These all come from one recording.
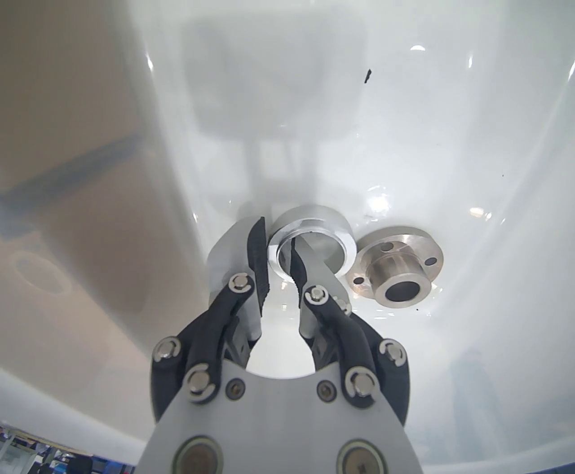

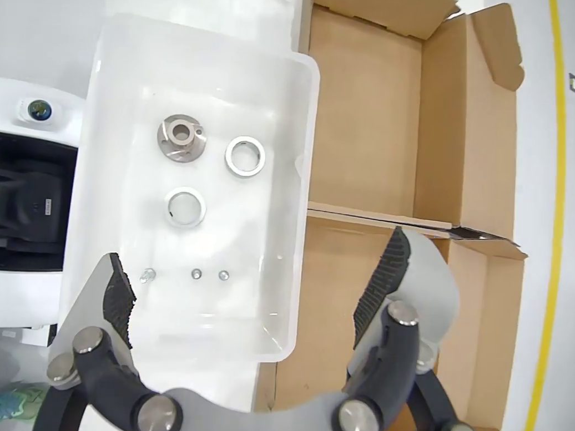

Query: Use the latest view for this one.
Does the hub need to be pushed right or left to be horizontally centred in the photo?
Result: Right.
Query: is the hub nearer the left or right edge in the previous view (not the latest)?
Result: Right.
